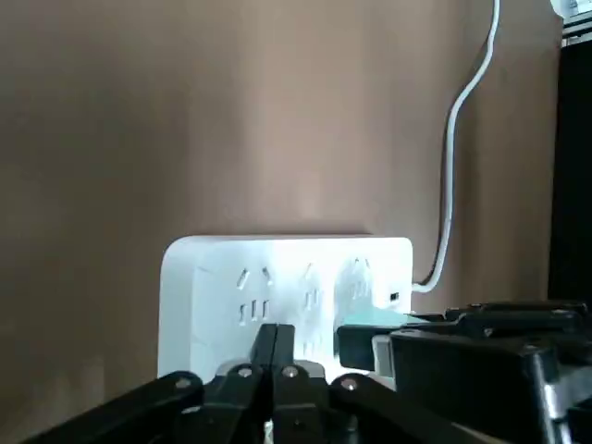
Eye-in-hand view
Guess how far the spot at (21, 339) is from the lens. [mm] About 118 mm.
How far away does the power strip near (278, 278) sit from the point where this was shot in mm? Roughly 164 mm from the viewpoint.
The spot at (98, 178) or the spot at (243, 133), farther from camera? The spot at (243, 133), I'd say.
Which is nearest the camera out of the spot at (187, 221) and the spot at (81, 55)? The spot at (81, 55) is closer.
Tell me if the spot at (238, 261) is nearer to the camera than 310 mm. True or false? true
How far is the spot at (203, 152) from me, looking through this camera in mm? It's about 166 mm away.
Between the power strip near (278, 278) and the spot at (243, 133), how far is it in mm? roughly 76 mm
